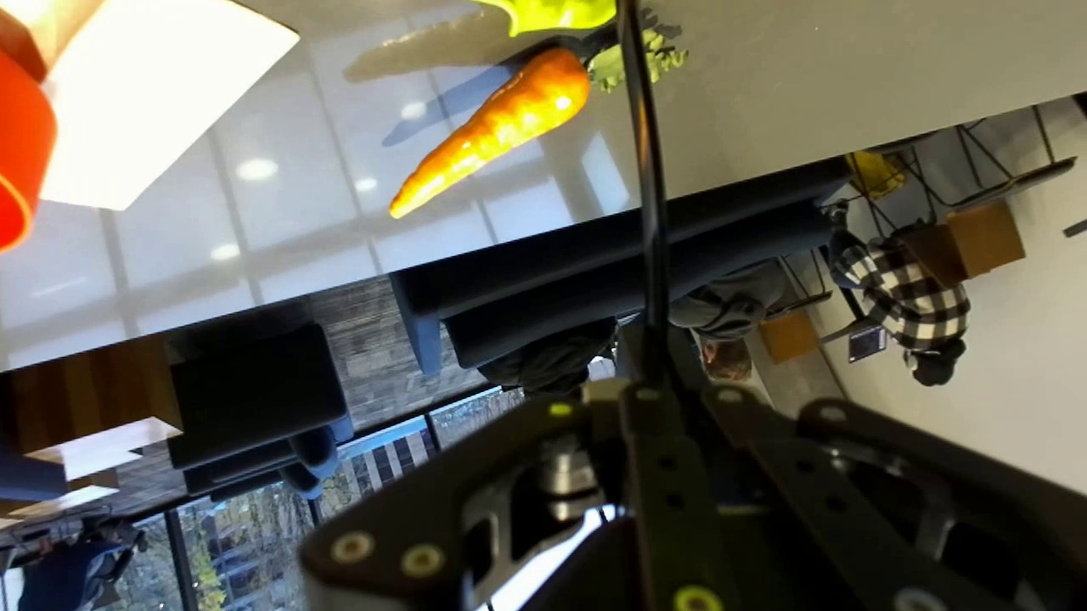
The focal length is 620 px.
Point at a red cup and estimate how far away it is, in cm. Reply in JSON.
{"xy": [28, 120], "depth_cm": 22.1}
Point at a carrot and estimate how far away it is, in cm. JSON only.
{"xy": [541, 96], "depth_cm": 34.8}
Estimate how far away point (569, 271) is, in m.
1.960
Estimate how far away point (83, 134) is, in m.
0.289
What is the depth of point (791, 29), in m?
0.452
